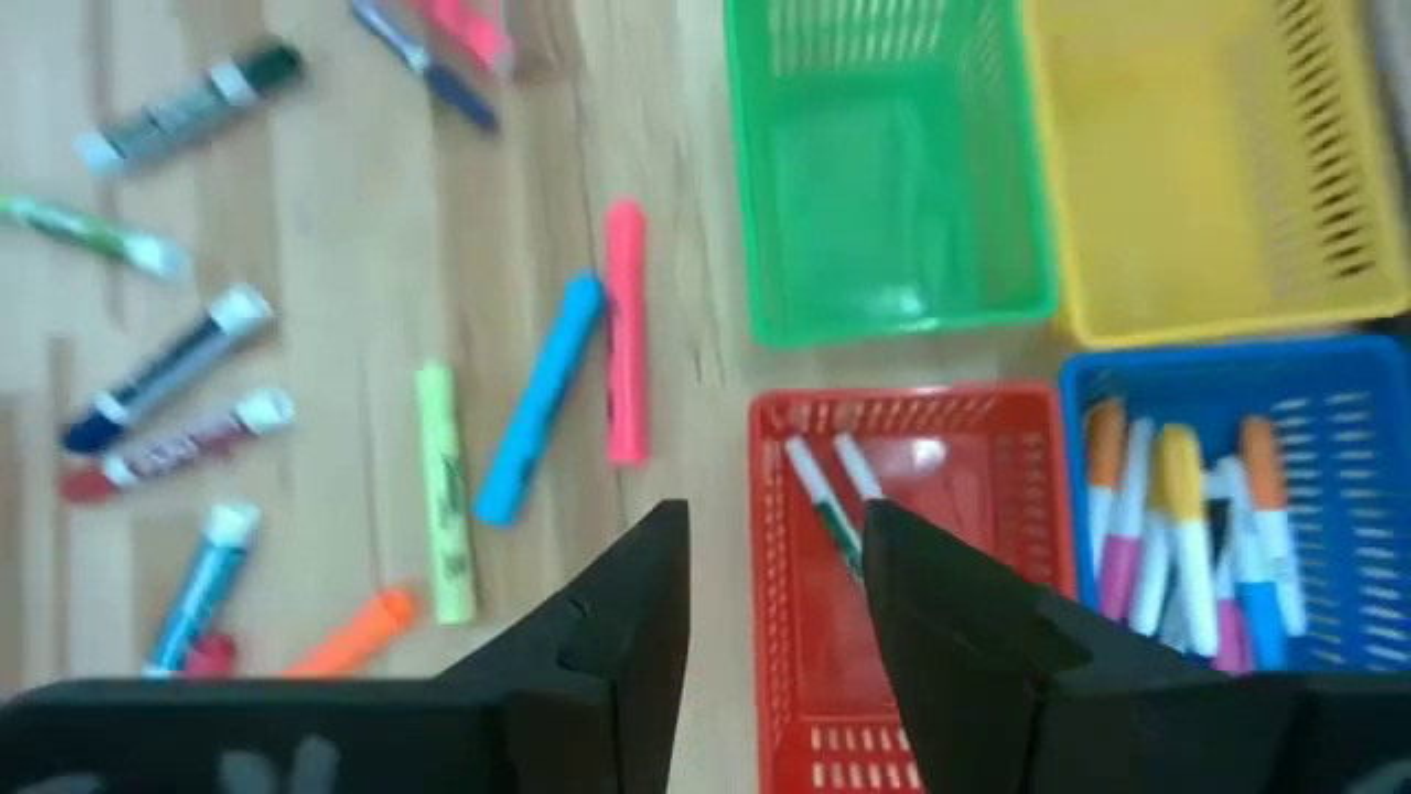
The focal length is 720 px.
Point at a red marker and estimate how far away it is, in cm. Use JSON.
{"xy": [261, 415], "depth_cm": 33.8}
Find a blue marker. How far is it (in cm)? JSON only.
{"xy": [585, 296], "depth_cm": 32.4}
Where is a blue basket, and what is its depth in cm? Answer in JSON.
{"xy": [1326, 384], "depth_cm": 26.7}
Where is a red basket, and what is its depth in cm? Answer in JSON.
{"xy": [993, 495], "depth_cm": 30.5}
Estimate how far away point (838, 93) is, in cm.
33.5
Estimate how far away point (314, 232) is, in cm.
36.1
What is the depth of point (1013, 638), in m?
0.064
